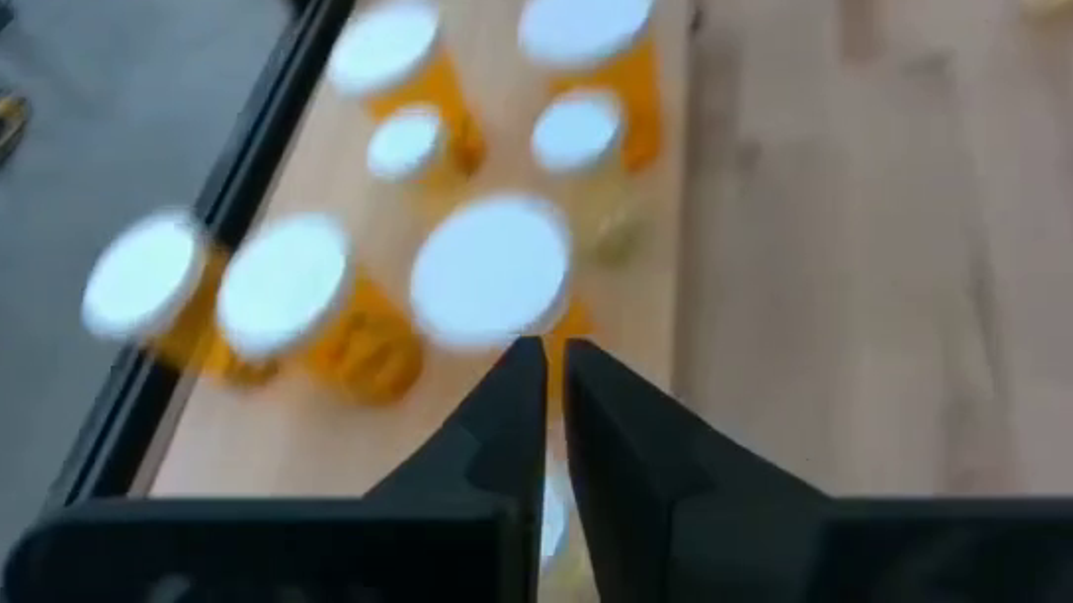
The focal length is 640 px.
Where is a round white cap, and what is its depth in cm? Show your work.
Pixel: (285, 279)
Edge pixels: (223, 331), (346, 235)
Size in pixels = sqrt((346 - 223)**2 + (331 - 235)**2) = 156 px
Real size ~ 4.7 cm
Depth = focal length * real size / size in pixels = 640 * 4.7 / 156 = 19.3 cm
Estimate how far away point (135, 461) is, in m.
0.317
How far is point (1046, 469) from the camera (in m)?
0.202
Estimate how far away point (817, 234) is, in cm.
26.7
